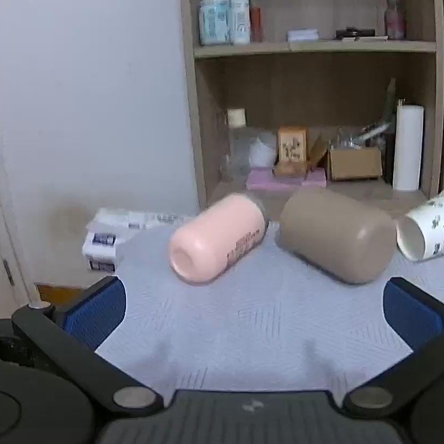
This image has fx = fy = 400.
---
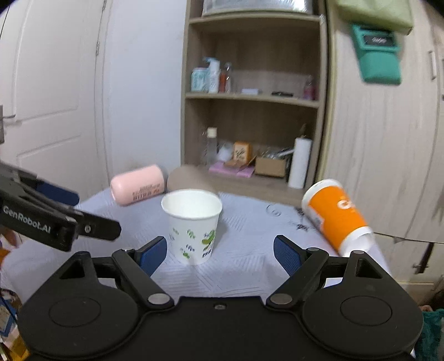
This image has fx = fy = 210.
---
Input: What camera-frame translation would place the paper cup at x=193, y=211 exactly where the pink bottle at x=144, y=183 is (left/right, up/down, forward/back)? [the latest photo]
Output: Left: 11.1 centimeters; up: 4.2 centimeters; forward: 11.0 centimeters.
